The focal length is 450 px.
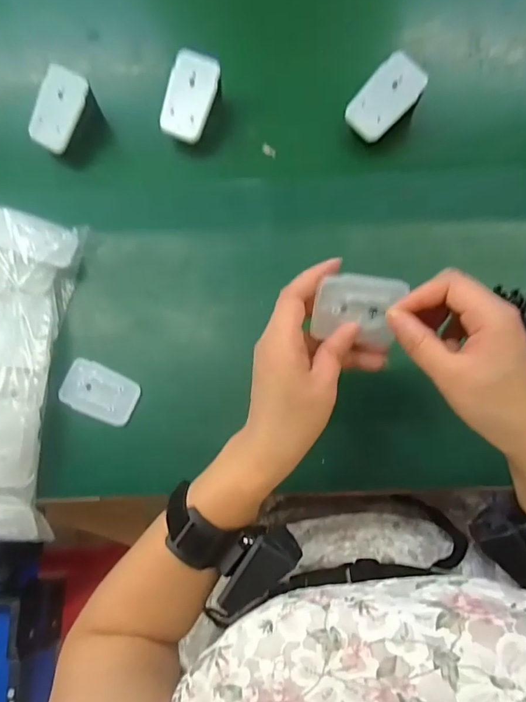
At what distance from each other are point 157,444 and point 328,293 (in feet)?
0.702

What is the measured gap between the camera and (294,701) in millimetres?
189

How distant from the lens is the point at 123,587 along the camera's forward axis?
30.3cm

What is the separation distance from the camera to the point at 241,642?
0.220 metres

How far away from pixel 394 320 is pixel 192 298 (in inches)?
8.04

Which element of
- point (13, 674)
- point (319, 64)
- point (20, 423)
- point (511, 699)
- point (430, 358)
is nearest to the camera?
point (511, 699)

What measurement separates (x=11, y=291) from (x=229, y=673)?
0.350 m

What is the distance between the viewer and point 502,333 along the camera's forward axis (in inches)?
10.52

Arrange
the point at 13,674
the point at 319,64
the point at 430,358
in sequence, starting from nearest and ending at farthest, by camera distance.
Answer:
the point at 430,358, the point at 13,674, the point at 319,64

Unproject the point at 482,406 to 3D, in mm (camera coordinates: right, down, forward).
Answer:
(136, 35, 272)

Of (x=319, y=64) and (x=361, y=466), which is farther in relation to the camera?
(x=319, y=64)

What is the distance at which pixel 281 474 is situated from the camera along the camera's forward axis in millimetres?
287

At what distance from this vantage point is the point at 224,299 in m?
0.435

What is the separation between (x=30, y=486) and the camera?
382 mm

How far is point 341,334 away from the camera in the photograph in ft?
1.015

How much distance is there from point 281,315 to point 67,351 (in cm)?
23.5

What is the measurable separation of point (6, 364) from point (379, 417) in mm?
318

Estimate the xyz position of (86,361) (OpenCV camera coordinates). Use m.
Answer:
(-0.160, 0.013, 0.425)

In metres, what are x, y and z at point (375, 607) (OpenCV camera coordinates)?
(0.061, 0.139, 0.227)

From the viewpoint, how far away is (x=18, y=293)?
410 millimetres

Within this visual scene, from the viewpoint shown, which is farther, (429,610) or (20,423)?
(20,423)

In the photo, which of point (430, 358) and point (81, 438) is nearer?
point (430, 358)

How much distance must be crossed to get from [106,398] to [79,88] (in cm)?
28.2
